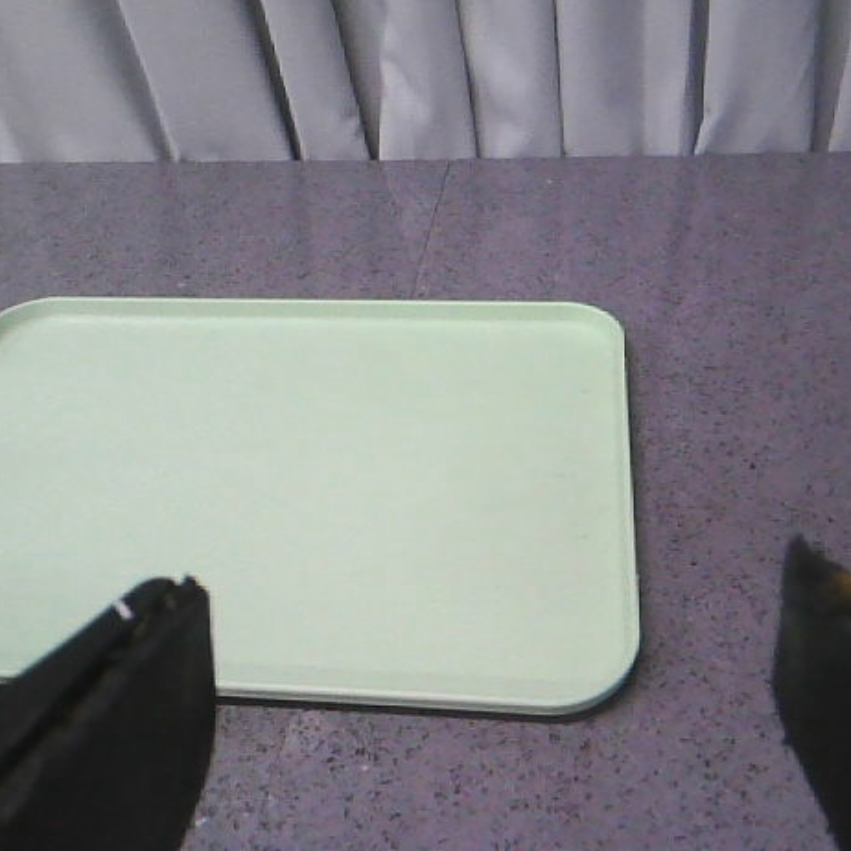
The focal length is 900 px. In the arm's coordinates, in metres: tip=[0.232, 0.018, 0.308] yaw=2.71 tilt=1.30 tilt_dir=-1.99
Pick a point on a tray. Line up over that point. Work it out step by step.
Tray: pixel (387, 481)
Where the gripper would land: below the image
Error right in the image ≈ -0.061 m
Error up in the image ≈ 0.246 m
Image right, in the arm's axes = (cos(yaw), sin(yaw)) = (cos(2.71), sin(2.71)) = (-0.908, 0.418)
Image up, in the arm's axes = (-sin(yaw), cos(yaw)) = (-0.418, -0.908)
Move = error right × image right + error up × image up = -0.061 × (-0.908, 0.418) + 0.246 × (-0.418, -0.908) = (-0.047, -0.249) m
Goal = tip + move = (0.232, 0.018) + (-0.047, -0.249) = (0.185, -0.231) m
Length of the move = √((-0.047)² + (-0.249)²) = 0.253 m
Lined up to begin with (within 0.02 m)? 0.253 ≥ 0.02, so no
